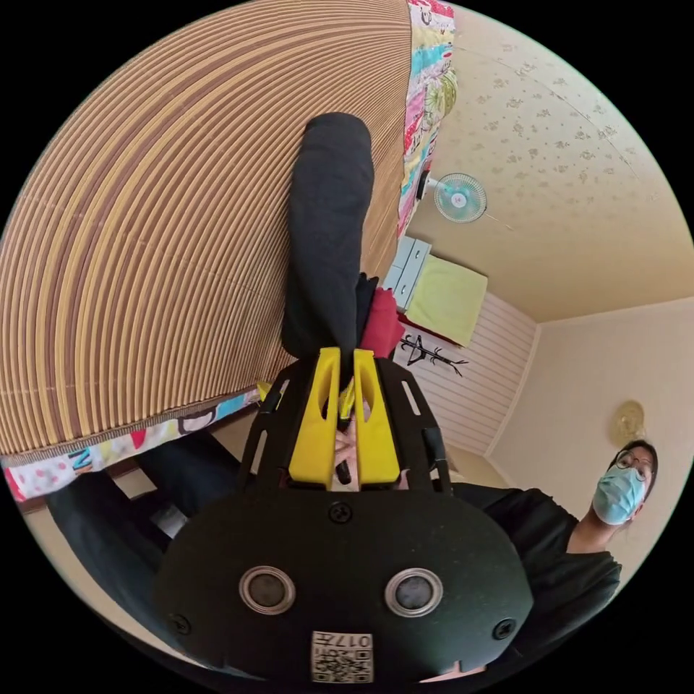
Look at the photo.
> Does the pale blue drawer cabinet at (x=406, y=267) fall at a range of less than 4ft from the camera?
A: Yes B: No
B: No
> If I'm looking through this camera, how far away is the yellow-green cloth at (x=447, y=298)?
A: 7ft B: 13ft C: 24ft
A: 7ft
> Straight-line distance, the pale blue drawer cabinet at (x=406, y=267) to the yellow-green cloth at (x=447, y=298)?
A: 1ft B: 2ft C: 3ft
B: 2ft
